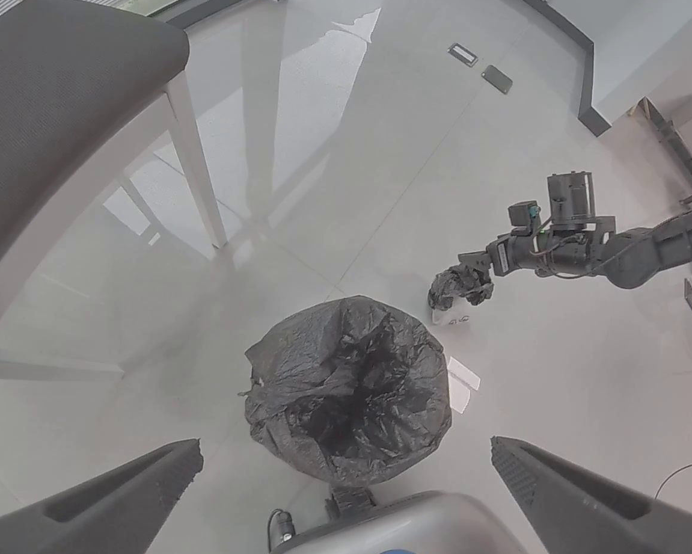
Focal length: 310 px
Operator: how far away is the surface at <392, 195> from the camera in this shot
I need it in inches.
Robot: approximately 30 inches
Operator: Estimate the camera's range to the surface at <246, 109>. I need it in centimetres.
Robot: approximately 73 centimetres
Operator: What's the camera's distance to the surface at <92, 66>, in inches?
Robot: approximately 7 inches
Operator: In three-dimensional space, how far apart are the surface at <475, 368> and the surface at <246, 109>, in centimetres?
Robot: approximately 85 centimetres
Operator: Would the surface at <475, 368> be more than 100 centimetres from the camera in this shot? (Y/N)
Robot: N
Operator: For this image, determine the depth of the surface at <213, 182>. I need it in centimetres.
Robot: approximately 65 centimetres
